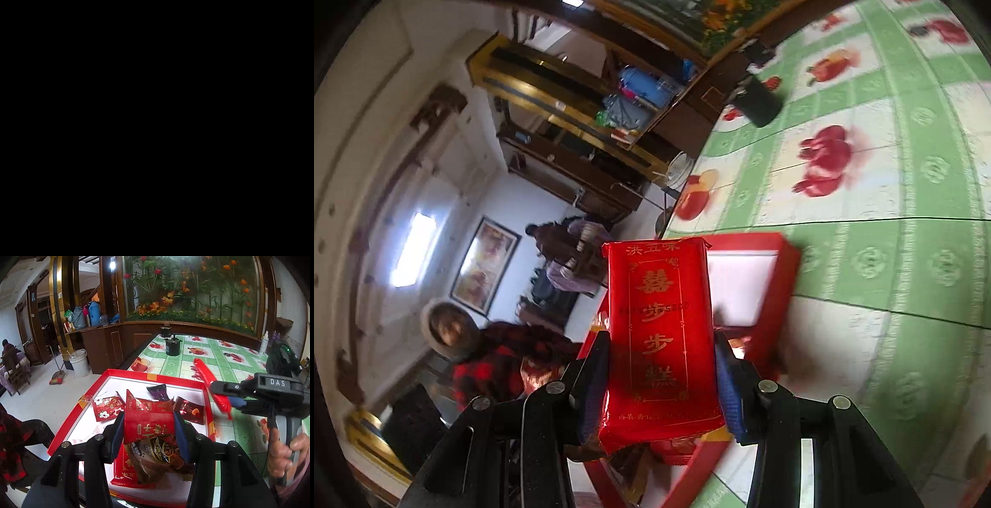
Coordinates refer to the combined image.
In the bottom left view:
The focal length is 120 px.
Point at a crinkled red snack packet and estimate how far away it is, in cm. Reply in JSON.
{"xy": [148, 420], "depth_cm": 9.8}
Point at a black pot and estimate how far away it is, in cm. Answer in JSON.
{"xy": [173, 348], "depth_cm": 43.7}
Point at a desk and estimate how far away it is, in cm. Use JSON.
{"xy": [217, 357], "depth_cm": 45.1}
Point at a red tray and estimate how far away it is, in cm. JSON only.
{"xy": [208, 411], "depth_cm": 21.2}
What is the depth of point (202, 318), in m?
1.15
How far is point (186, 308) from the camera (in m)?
1.14
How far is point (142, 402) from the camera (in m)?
0.11
